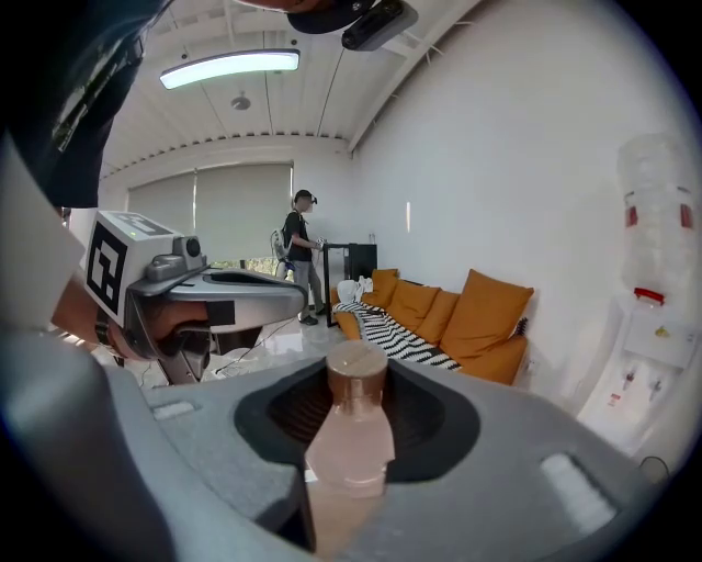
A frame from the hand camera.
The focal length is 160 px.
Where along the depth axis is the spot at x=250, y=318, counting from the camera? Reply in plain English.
0.4 feet.
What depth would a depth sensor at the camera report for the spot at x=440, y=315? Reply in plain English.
I'd estimate 3.3 feet.
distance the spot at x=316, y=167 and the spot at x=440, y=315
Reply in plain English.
About 9.7 feet.
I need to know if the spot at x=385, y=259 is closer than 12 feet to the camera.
Yes.
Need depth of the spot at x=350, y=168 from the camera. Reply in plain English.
Maybe 9.0 feet.
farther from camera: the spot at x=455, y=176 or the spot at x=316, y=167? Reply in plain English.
The spot at x=316, y=167 is the farther one.
